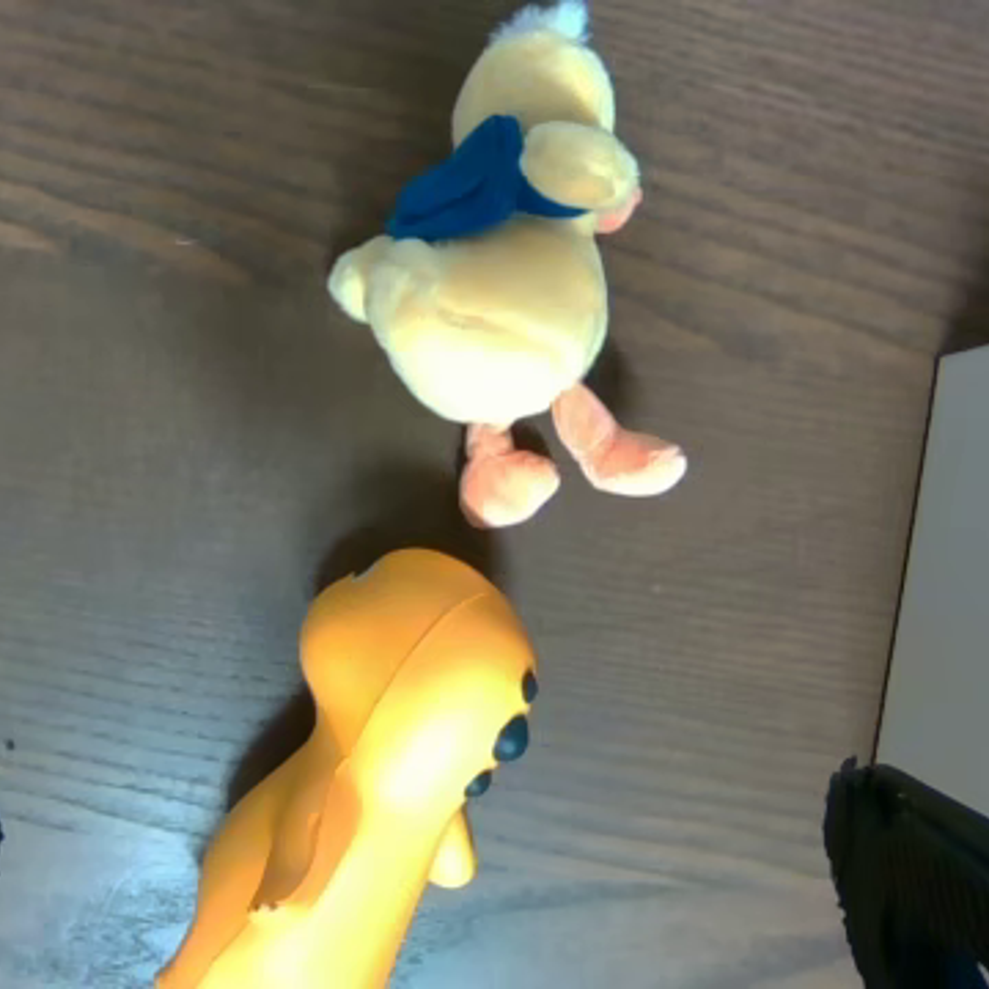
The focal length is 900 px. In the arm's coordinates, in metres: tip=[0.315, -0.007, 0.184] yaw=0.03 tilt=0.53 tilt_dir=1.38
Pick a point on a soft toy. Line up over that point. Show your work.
Soft toy: pixel (471, 287)
Going straight down, the gripper lands at: (328, 653)
Error right in the picture ≈ 0.036 m
Error up in the picture ≈ 0.098 m
Picture right, in the arm's axes = (cos(yaw), sin(yaw)) = (cos(0.03), sin(0.03)) = (1.000, 0.030)
Picture up, in the arm's axes = (-sin(yaw), cos(yaw)) = (-0.030, 1.000)
Move = error right · picture right + error up · picture up = 0.036 · (1.000, 0.030) + 0.098 · (-0.030, 1.000) = (0.033, 0.099) m
Target = tip + move = (0.315, -0.007) + (0.033, 0.099) = (0.348, 0.092) m
Length of the move = √(0.033² + 0.099²) = 0.104 m
Lined up before moving (within 0.02 m)? 0.104 ≥ 0.02, so no
